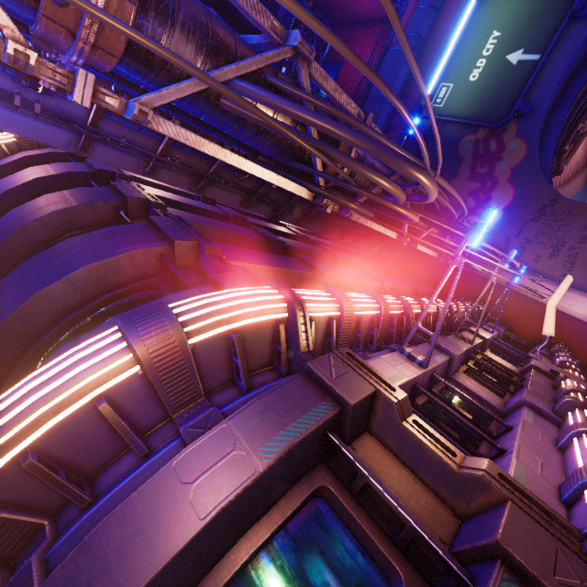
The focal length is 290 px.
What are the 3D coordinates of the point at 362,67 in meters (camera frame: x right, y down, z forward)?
(0.59, -1.94, 2.51)

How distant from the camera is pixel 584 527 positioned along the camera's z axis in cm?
264

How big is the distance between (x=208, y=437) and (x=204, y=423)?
438 mm

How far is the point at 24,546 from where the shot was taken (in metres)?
3.01

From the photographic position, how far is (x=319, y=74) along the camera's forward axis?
521 centimetres

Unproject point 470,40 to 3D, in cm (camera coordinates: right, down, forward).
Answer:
(1135, -1625, 1888)

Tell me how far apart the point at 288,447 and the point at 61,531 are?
2551 millimetres

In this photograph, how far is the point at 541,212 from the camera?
660 inches

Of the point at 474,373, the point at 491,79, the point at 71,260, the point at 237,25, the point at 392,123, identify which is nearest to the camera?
the point at 71,260

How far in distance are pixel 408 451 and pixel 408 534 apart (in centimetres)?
84

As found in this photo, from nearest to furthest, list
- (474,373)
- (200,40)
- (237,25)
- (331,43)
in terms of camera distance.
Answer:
(331,43) → (200,40) → (474,373) → (237,25)

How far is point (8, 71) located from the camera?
208 inches

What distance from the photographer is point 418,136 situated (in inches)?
136

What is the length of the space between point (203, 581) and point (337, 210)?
697cm

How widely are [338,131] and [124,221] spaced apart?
5.94 m

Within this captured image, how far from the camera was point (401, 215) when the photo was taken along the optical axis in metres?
7.61

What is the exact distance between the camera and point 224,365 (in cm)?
397

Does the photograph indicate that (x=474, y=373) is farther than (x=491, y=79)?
No

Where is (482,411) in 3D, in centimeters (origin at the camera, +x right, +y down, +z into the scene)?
(370, 230, 573)

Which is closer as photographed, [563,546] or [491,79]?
[563,546]

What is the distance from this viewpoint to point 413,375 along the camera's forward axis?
17.7ft

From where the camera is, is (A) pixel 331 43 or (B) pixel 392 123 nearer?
(A) pixel 331 43

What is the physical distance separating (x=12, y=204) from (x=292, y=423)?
10.6 meters
